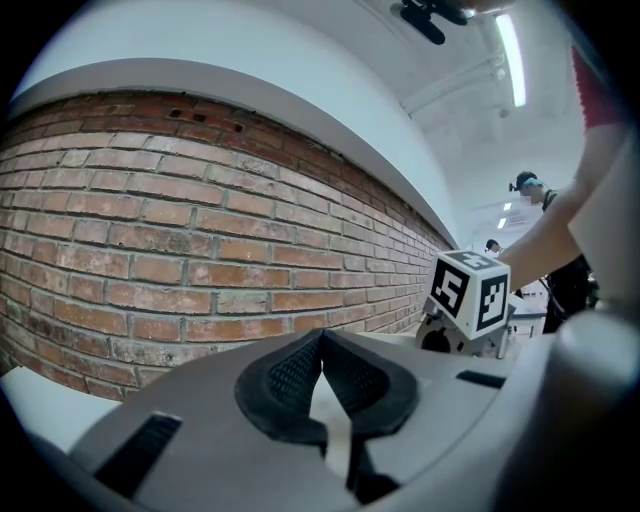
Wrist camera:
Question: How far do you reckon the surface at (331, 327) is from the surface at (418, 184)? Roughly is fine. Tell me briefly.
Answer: roughly 892 mm

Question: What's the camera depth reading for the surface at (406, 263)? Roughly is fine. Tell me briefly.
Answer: 820 mm from the camera.

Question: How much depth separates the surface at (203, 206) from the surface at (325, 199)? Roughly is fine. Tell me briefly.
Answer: It's 212 mm deeper.

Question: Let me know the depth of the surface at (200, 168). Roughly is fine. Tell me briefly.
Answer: The depth is 273 mm.

